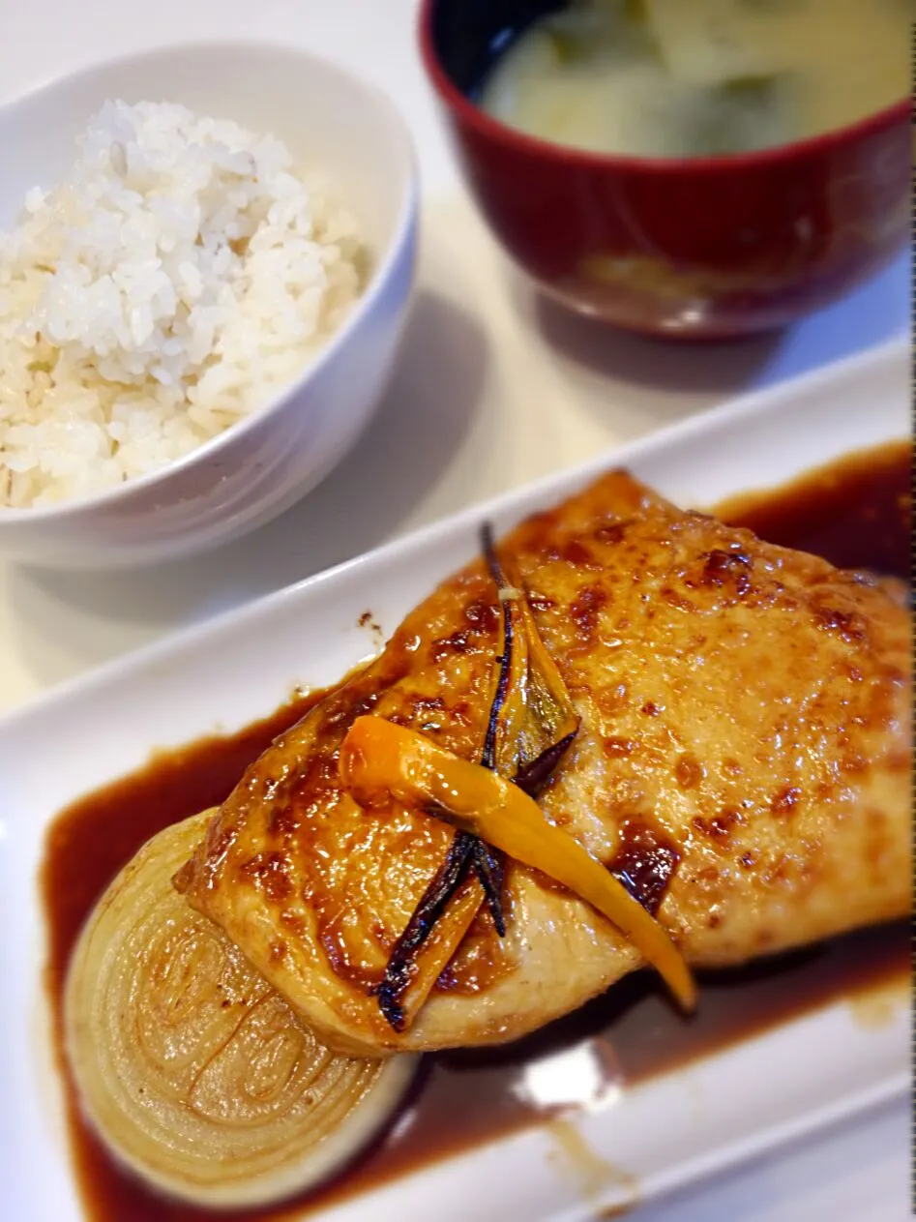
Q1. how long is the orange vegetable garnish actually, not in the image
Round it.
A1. 7 cm

